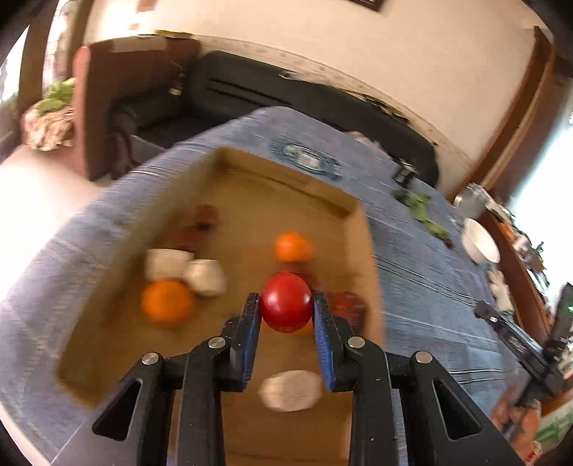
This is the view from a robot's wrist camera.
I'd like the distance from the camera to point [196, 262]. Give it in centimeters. 15.5
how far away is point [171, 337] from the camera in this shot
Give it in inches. 5.1
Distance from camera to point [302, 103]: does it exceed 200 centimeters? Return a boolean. False
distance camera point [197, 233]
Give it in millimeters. 186
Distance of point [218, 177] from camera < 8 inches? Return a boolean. False
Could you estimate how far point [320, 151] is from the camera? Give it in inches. 19.0
